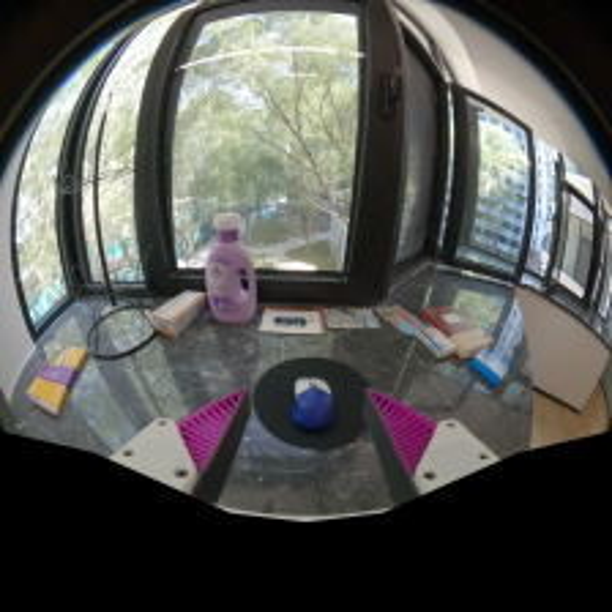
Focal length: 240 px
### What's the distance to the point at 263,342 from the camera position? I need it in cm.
54.2 centimeters.

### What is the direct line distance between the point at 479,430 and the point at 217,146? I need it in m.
0.913 meters.

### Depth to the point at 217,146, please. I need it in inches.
20.2 inches.

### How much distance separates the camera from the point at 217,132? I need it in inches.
19.3 inches.

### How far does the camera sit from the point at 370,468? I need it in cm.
28.3 centimeters.

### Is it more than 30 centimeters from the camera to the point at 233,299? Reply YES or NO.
YES.

